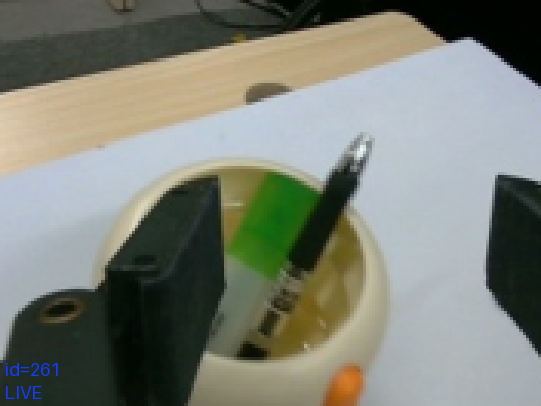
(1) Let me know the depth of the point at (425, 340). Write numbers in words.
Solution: Twenty-seven centimetres
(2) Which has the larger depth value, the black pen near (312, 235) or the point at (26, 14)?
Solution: The point at (26, 14)
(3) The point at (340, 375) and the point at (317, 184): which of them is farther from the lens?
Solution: The point at (317, 184)
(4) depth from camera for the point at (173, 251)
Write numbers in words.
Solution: Eight centimetres
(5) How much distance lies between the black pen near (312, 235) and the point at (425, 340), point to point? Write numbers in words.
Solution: Thirteen centimetres
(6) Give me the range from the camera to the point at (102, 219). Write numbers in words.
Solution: Twenty-nine centimetres
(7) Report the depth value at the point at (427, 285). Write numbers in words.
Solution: Twenty-nine centimetres
